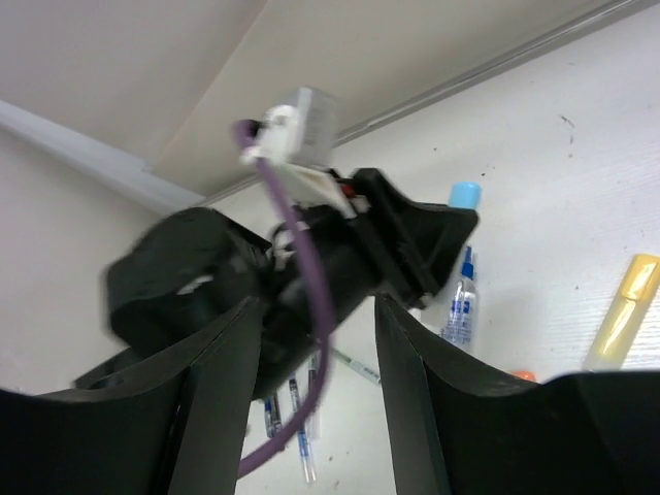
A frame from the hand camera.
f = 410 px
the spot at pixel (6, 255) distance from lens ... 76.4 cm
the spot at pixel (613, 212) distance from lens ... 39.4 cm
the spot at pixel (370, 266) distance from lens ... 25.3 cm
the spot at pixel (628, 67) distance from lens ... 44.6 cm
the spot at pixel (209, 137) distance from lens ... 80.8 cm
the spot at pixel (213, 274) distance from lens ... 18.3 cm
